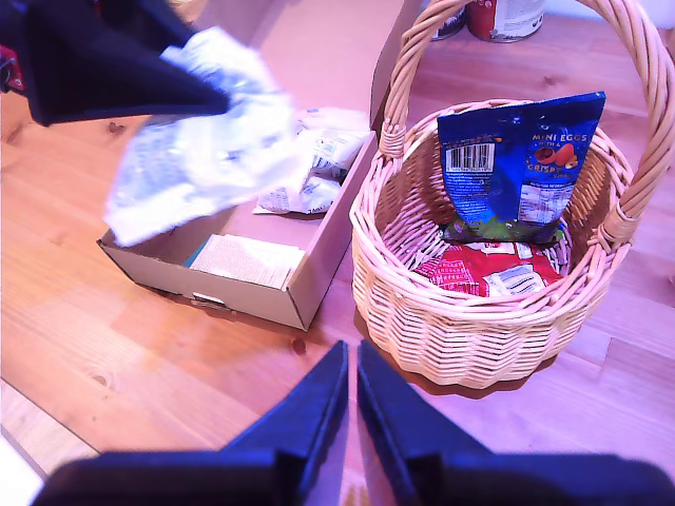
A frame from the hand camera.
What is the Euclidean distance between the blue bag at pixel 522,164 and the spot at pixel 32,127?
Answer: 67.9 centimetres
how much farther is the spot at pixel 653,303 compared to the blue bag at pixel 522,164
Answer: It's 5.3 centimetres deeper.
I want to know how far the spot at pixel 19,468 is from the camera.
Answer: I'd estimate 38.0 centimetres.
Please tell me the depth of the spot at pixel 32,127 as seen from the camera.
Answer: Roughly 68.3 centimetres from the viewpoint.
Need depth of the spot at pixel 386,232 from the camera.
Answer: Estimated at 41.5 centimetres.
Camera distance of the spot at pixel 80,281?
Answer: About 49.4 centimetres.
What's the camera depth reading for the spot at pixel 329,273?
Answer: The depth is 42.1 centimetres.
